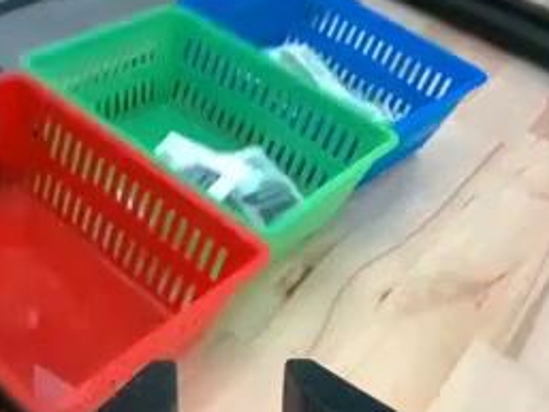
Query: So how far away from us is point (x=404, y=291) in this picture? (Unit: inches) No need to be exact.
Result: 14 in or so.
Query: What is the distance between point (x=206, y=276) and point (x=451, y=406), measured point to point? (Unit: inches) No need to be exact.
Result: Estimated: 5 in.
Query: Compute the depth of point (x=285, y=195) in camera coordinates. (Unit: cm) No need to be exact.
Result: It's about 36 cm away.
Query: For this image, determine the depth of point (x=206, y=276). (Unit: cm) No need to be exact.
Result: I'd say 28 cm.
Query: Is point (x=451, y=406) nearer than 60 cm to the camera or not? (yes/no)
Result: yes
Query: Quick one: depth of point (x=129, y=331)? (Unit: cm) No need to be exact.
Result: That's 28 cm.
